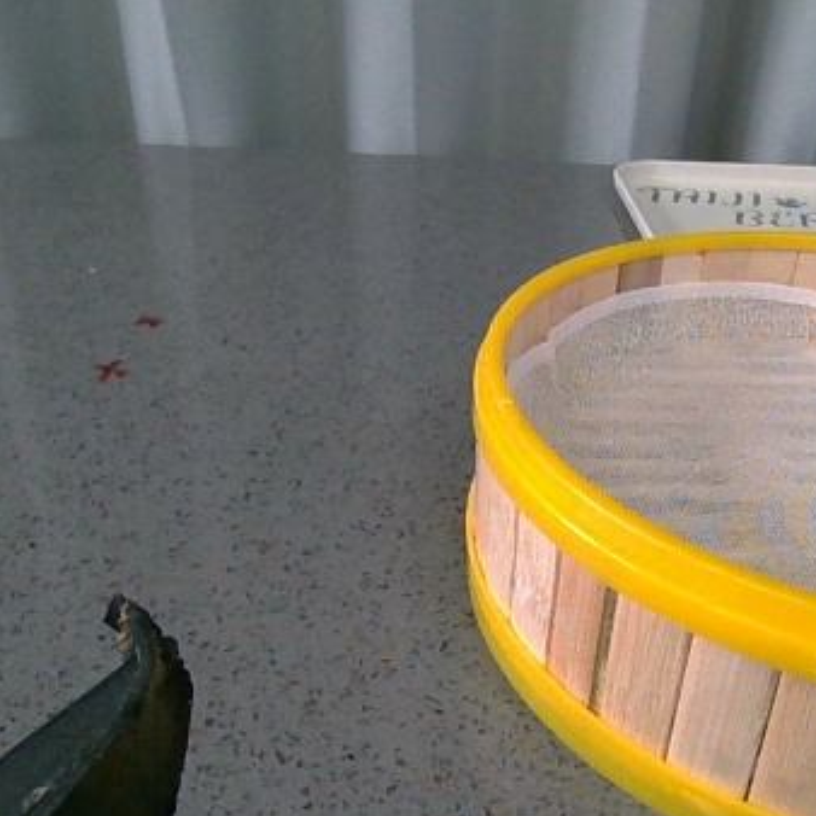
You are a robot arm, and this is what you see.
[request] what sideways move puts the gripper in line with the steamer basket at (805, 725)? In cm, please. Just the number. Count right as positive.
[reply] 5.0
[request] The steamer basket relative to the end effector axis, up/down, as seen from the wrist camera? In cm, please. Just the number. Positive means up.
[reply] -6.3
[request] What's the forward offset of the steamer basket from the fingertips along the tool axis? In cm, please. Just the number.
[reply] 5.6
